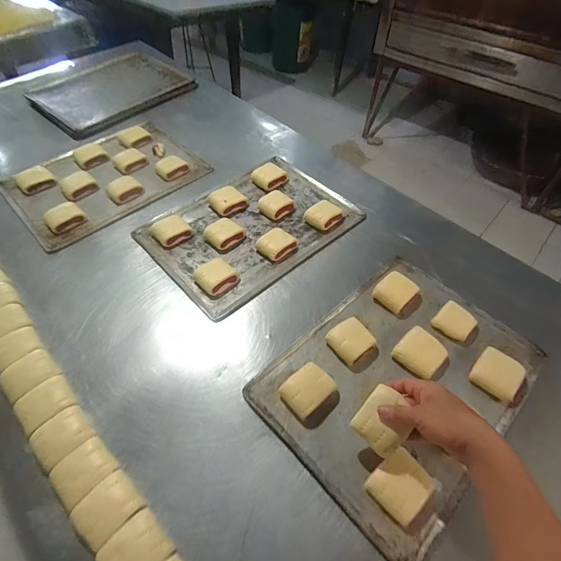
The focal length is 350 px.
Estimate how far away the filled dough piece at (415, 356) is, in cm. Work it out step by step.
Edge pixels: (401, 338), (441, 369)
Physical size ≈ 8.7 cm
Apparent size = √((441 - 401)² + (369 - 338)²) = 51 px
Distance = focal length × physical size / apparent size = 350 × 8.7 / 51 = 59.7 cm
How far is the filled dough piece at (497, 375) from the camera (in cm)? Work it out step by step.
Edge pixels: (475, 361), (520, 388)
Physical size ≈ 8.9 cm
Apparent size = √((520 - 475)² + (388 - 361)²) = 52 px
Distance = focal length × physical size / apparent size = 350 × 8.9 / 52 = 59.9 cm
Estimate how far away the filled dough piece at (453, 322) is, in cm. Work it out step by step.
Edge pixels: (438, 311), (471, 334)
Physical size ≈ 7.6 cm
Apparent size = √((471 - 438)² + (334 - 311)²) = 40 px
Distance = focal length × physical size / apparent size = 350 × 7.6 / 40 = 66.5 cm
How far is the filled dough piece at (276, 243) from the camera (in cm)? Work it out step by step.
Edge pixels: (263, 234), (289, 255)
Physical size ≈ 7.3 cm
Apparent size = √((289 - 263)² + (255 - 234)²) = 33 px
Distance = focal length × physical size / apparent size = 350 × 7.3 / 33 = 77.4 cm
